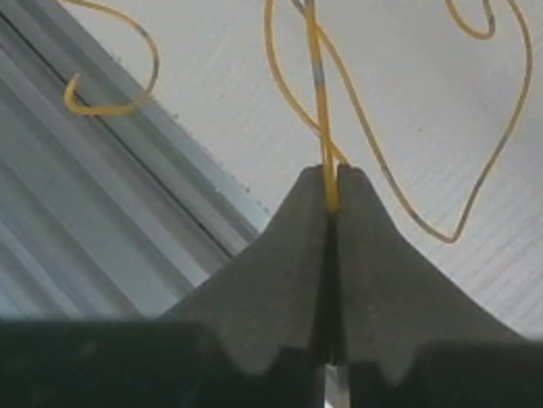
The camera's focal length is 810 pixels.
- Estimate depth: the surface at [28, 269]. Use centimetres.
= 40.0
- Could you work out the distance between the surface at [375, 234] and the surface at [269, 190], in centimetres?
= 23.0
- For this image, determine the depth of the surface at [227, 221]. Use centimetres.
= 34.9
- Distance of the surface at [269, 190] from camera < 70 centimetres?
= yes
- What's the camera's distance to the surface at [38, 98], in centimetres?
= 37.9
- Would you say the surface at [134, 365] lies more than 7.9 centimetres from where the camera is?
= no
